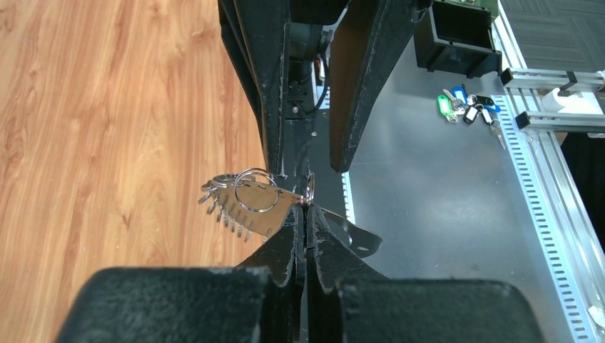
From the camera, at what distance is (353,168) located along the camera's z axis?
0.524 metres

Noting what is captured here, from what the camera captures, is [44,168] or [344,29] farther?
[44,168]

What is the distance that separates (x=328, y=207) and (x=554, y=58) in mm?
2369

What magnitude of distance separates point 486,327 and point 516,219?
629 mm

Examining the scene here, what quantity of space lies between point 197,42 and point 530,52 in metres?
2.268

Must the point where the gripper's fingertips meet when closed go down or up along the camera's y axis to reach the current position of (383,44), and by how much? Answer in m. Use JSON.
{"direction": "up", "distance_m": 0.066}

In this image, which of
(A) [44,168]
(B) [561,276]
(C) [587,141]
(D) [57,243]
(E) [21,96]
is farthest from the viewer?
(C) [587,141]

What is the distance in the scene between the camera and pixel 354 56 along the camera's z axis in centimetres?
12.7

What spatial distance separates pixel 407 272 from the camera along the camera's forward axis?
1.555 ft

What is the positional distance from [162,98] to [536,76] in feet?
2.506

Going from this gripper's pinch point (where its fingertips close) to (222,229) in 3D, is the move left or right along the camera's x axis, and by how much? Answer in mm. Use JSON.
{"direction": "left", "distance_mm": 124}

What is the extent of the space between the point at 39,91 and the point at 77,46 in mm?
100

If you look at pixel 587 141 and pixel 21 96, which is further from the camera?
pixel 587 141

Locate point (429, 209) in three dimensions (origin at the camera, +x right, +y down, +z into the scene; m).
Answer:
(0.205, 0.058, 0.521)

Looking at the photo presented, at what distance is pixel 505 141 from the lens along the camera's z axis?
608mm

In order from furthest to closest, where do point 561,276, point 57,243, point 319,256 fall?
point 561,276
point 57,243
point 319,256

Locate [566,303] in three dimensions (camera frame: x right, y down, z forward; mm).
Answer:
(429, 213, 505)

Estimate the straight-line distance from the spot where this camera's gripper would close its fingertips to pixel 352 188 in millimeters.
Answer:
368

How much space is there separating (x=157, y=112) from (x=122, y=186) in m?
0.132

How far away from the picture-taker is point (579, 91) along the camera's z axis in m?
0.697

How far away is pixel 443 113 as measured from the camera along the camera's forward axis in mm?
599

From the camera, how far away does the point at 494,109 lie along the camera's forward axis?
62.7 centimetres

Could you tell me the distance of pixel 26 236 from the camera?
0.402 metres

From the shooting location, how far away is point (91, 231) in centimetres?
41.9

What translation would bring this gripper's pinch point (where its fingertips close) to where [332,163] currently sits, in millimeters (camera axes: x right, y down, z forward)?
(14, -23, 7)

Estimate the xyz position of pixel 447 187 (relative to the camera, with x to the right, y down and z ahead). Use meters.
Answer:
(0.247, 0.023, 0.544)
